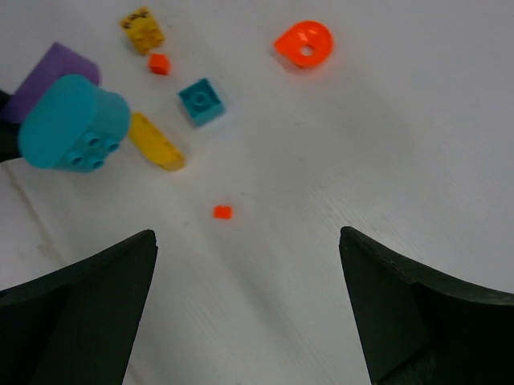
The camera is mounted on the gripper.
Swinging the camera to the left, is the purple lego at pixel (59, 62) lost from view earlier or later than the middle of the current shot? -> later
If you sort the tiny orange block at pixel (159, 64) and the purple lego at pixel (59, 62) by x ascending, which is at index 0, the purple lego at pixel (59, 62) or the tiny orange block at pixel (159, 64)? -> the purple lego
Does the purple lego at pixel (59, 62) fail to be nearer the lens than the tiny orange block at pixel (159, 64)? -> no
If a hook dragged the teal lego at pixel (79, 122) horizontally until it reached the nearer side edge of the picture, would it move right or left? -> left
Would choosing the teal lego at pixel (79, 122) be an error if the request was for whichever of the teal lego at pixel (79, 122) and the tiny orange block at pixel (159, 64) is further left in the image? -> no
